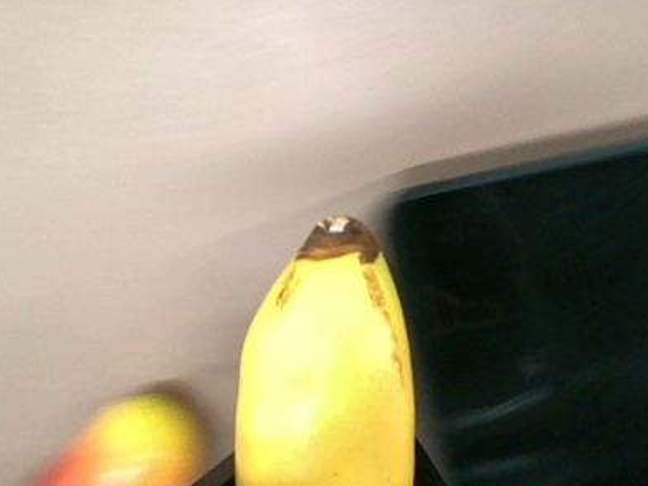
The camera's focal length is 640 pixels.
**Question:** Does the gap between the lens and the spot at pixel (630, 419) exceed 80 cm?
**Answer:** Nope.

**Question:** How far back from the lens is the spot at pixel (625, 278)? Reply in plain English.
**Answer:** Relative to the camera, the spot at pixel (625, 278) sits at a depth of 30.6 cm.

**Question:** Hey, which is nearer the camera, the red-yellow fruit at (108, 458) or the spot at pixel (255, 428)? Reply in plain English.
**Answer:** Of the two, the red-yellow fruit at (108, 458) and the spot at pixel (255, 428), the one nearest the camera is the spot at pixel (255, 428).

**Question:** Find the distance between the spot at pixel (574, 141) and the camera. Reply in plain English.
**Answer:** The depth of the spot at pixel (574, 141) is 29.2 cm.

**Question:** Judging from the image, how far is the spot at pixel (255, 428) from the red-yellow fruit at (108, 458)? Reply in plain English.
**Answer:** As the crow flies, the spot at pixel (255, 428) to the red-yellow fruit at (108, 458) is 20.0 cm.

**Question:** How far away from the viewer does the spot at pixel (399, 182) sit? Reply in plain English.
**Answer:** Looking through the camera, the spot at pixel (399, 182) is about 30.2 cm away.

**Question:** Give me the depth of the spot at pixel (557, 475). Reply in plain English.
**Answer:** The distance from the camera to the spot at pixel (557, 475) is 33.6 cm.

